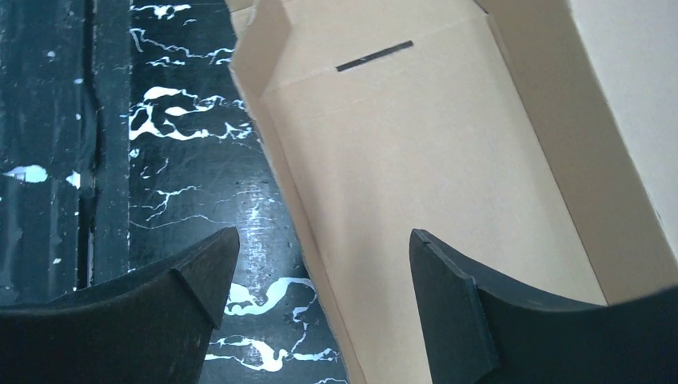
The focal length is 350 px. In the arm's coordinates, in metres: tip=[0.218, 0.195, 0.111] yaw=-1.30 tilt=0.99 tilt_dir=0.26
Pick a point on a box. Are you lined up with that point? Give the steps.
Box: at (399, 118)
Spot straight below the gripper: (324, 236)
Offset right in the image: about 0.055 m
Offset up in the image: about 0.084 m
Image right, in the arm's axes = (cos(yaw), sin(yaw)) = (cos(-1.30), sin(-1.30)) = (0.267, -0.964)
Image up, in the arm's axes = (-sin(yaw), cos(yaw)) = (0.964, 0.267)
Move = offset right * image right + offset up * image up = 0.055 * (0.267, -0.964) + 0.084 * (0.964, 0.267) = (0.096, -0.031) m
New position = tip + move = (0.218, 0.195) + (0.096, -0.031) = (0.314, 0.164) m
Length of the move = sqrt(0.096^2 + (-0.031)^2) = 0.101 m
Lined up (within 0.02 m)? 0.101 >= 0.02, so no
